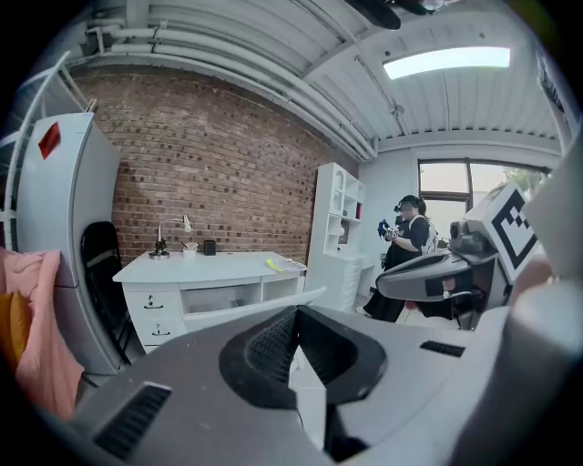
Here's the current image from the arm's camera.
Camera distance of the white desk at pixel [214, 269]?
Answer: 0.79 m
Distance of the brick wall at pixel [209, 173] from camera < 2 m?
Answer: yes
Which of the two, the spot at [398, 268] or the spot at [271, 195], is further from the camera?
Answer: the spot at [271, 195]
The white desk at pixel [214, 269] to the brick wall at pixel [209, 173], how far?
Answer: 0.86 m
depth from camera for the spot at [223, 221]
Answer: 1.20 m
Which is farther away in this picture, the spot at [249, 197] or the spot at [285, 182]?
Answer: the spot at [285, 182]
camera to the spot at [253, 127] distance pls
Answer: 1.23 m
